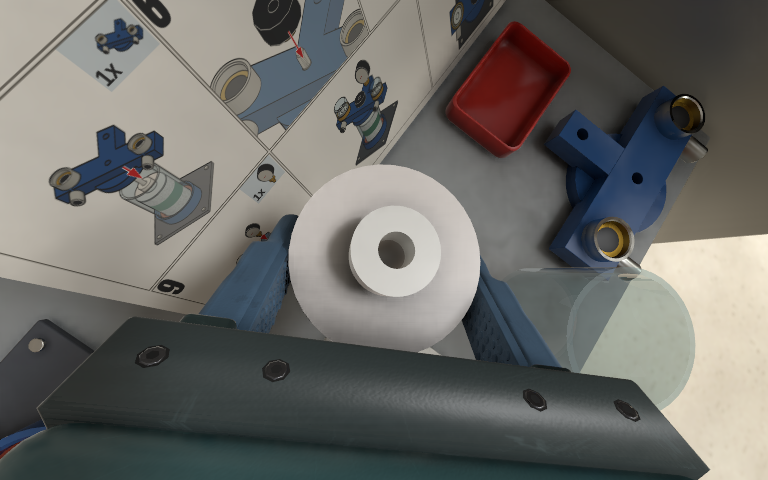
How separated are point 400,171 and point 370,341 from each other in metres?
0.066

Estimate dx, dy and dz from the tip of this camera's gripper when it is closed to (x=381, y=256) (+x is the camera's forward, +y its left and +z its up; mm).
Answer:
(8, -1, -5)

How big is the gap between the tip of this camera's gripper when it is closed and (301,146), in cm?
9.5

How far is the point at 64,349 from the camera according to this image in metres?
0.227

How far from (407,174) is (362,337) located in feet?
0.212

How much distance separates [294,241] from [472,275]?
0.069 meters

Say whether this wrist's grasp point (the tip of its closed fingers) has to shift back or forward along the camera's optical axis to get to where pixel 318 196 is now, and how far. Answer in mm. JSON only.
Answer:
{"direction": "back", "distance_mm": 36}

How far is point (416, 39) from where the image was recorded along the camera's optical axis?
0.775 feet

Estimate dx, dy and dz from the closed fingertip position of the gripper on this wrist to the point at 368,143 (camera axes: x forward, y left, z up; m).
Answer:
(0.098, 0.010, 0.082)

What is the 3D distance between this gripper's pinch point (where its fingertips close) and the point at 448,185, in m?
0.160

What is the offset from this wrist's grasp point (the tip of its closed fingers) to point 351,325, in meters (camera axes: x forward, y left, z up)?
(-0.042, 0.009, -0.027)

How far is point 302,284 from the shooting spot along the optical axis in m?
0.110

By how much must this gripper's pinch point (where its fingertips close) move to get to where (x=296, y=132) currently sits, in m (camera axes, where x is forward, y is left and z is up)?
(0.039, 0.052, 0.071)

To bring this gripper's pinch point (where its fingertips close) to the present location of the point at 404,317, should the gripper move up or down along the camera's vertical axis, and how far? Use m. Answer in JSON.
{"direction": "down", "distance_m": 0.025}

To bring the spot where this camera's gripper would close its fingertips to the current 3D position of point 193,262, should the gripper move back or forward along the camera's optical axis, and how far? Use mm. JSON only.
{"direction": "forward", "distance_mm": 27}

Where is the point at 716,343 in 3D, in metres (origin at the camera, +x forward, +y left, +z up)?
(1.236, -1.328, -0.413)

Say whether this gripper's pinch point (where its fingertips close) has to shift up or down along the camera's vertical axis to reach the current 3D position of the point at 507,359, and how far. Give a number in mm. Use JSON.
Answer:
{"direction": "down", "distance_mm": 32}

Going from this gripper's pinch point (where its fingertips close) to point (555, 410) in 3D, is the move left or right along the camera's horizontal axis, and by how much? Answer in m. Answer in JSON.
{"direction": "right", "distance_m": 0.036}

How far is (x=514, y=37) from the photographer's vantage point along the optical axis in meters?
0.301

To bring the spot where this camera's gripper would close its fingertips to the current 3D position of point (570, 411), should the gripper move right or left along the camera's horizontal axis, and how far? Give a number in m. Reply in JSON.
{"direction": "right", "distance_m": 0.039}
